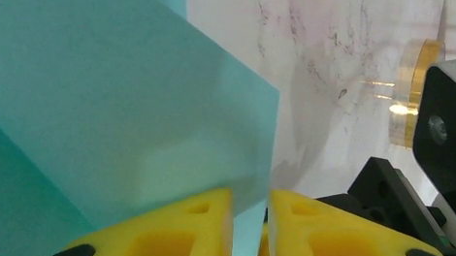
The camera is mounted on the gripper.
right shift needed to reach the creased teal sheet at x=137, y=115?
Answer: no
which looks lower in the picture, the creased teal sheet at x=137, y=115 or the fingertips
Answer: the fingertips
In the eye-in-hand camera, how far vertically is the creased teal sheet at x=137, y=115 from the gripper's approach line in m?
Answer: up 0.028 metres
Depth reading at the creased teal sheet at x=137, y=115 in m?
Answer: ~0.082 metres
